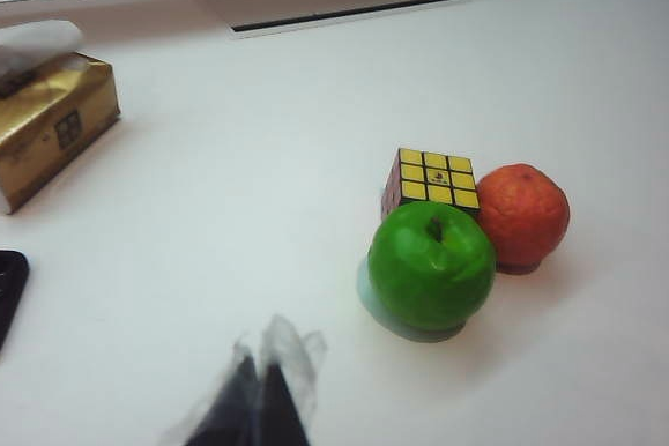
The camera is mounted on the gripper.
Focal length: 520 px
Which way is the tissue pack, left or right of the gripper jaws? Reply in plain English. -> I'm going with left.
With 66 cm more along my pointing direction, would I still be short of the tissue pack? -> Nope
